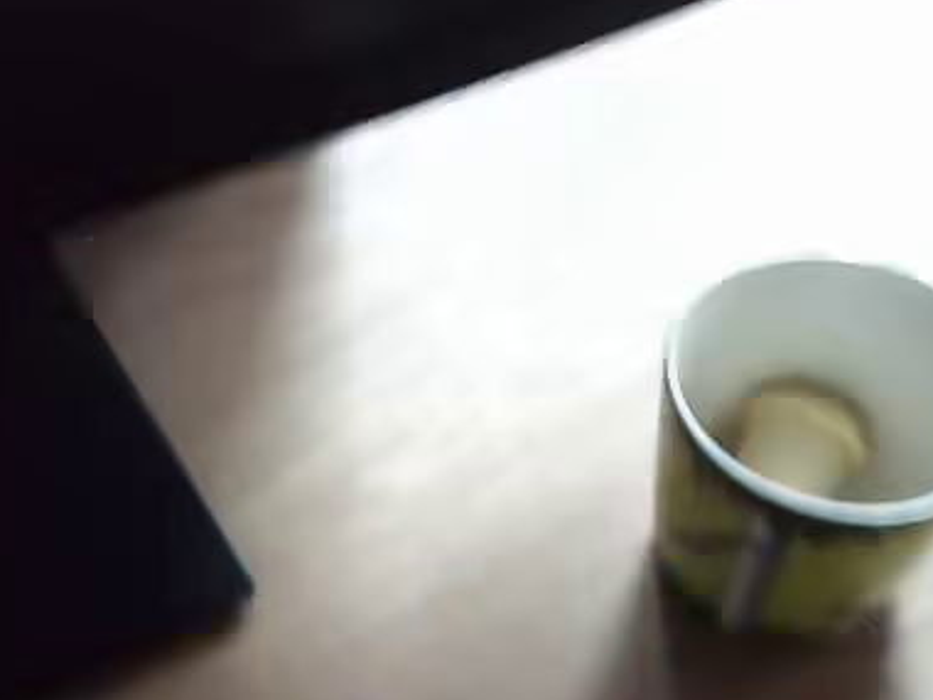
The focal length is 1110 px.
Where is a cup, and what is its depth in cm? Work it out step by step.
Position in the image: (779, 558)
Endpoints: (829, 629), (849, 263)
Apparent span = √((849 − 829)² + (629 − 263)²) = 367 px
Physical span ≈ 9.3 cm
Depth = focal length × physical span ÷ apparent span = 1110 × 9.3 ÷ 367 = 28.1 cm
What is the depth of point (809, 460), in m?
0.30
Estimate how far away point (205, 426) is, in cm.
34.0
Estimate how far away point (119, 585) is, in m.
0.30
